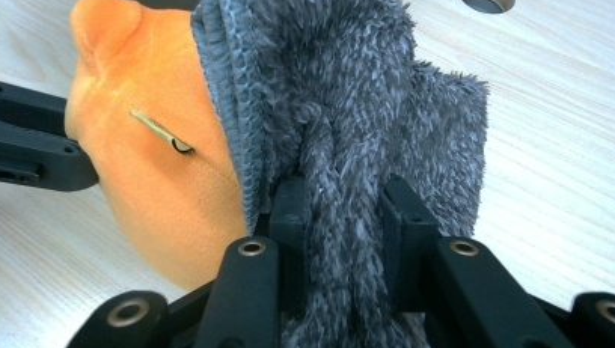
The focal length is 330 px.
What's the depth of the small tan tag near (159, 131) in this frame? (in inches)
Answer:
3.9
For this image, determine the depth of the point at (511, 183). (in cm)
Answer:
21.3
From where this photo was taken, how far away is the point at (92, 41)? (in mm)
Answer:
105
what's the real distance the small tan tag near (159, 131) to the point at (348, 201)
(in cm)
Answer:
6.1
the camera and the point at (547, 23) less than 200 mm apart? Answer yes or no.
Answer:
No.
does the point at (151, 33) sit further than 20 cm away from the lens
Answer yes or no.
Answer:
No.
